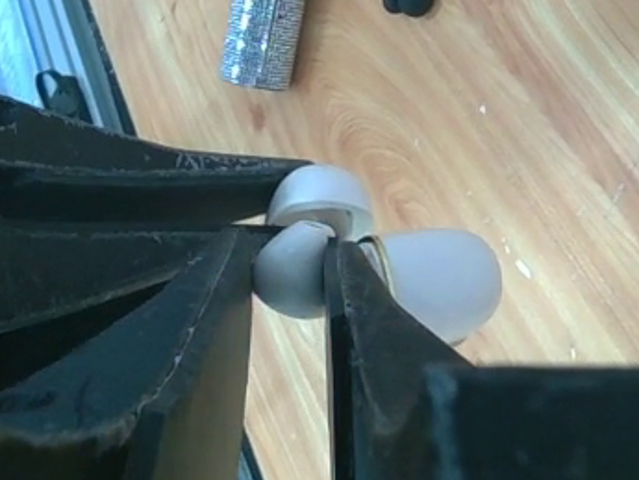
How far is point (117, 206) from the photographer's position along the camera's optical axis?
164 millimetres

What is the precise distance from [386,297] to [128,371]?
3.9 centimetres

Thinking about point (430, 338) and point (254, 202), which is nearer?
point (430, 338)

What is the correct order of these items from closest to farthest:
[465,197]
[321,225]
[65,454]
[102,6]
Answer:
[65,454]
[321,225]
[465,197]
[102,6]

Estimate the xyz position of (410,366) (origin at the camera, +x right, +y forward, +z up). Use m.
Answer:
(0.010, 0.086, -0.013)

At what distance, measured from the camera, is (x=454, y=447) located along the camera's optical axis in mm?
33

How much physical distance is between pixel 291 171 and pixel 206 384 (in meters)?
0.102

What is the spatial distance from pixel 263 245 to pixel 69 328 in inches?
1.56

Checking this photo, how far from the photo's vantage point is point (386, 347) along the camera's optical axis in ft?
0.298

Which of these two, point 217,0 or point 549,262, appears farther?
point 217,0

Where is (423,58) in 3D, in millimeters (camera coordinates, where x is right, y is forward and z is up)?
(48, 365, 85)

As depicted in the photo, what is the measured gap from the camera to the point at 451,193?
1.164 ft

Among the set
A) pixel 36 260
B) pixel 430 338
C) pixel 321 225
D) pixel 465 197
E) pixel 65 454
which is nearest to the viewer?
pixel 65 454

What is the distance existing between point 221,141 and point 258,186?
324 millimetres

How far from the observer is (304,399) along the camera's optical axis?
0.430 meters

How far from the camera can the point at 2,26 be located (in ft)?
2.550

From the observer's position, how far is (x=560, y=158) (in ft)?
1.023

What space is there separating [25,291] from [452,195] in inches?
9.67

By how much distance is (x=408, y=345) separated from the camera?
92 millimetres

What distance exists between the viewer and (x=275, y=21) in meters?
0.407

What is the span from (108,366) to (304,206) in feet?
0.276

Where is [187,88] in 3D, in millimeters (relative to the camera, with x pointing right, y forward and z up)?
(-87, 522, 102)

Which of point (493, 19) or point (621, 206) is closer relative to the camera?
point (621, 206)
